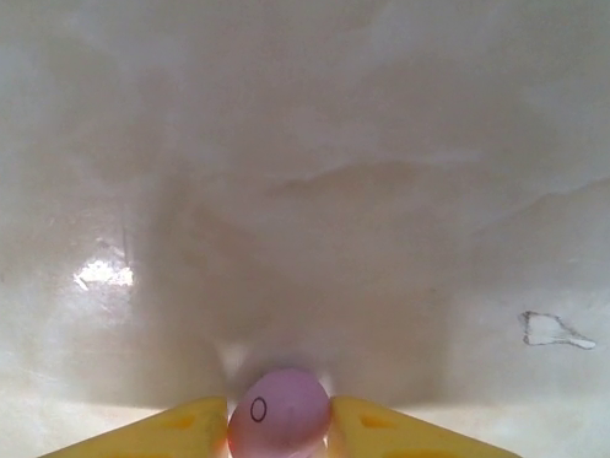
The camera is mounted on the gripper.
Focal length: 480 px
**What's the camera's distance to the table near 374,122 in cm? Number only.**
7.4

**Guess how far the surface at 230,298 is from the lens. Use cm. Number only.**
8.6

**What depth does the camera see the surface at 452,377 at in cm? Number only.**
9.5

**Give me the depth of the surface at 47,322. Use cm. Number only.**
8.6

